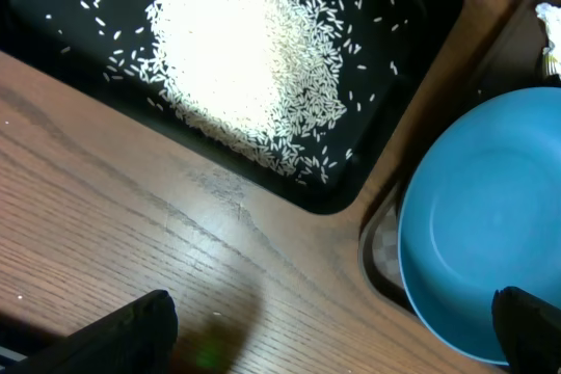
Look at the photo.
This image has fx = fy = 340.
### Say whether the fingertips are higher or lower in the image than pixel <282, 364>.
Higher.

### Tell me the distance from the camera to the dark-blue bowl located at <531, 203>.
28.4 cm.

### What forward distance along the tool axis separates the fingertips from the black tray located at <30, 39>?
17.1 cm.

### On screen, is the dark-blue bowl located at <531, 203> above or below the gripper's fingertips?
Above.

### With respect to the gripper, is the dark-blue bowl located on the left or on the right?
Right.

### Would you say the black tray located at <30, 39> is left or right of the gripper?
Left.

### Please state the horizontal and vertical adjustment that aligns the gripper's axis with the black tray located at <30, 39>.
20.0 cm left; 6.3 cm up.

